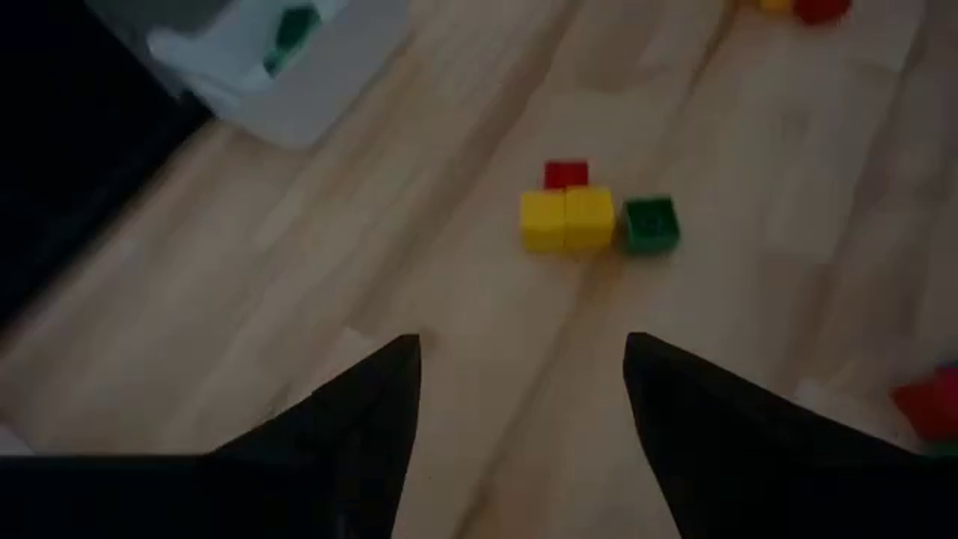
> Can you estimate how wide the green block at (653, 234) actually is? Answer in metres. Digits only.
0.033
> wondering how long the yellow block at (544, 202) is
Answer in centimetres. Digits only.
4.1
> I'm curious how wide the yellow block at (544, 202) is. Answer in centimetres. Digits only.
2.9
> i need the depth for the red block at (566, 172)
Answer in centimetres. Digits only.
35.0
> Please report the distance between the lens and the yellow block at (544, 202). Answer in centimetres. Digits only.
32.9
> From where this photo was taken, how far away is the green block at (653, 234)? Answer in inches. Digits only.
12.6
